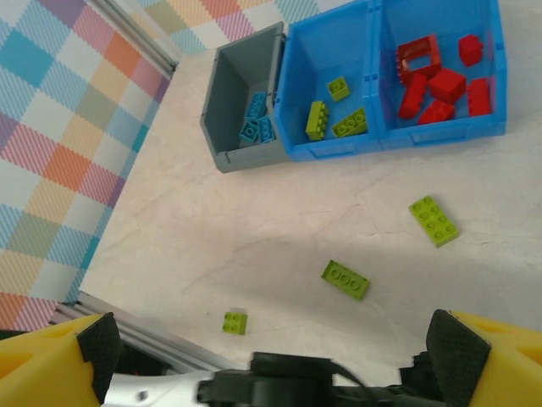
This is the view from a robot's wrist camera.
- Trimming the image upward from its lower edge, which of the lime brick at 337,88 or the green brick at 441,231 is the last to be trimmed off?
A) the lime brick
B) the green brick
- A
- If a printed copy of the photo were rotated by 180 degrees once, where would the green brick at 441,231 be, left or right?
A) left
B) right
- A
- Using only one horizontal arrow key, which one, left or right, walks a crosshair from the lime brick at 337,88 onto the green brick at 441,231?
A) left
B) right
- B
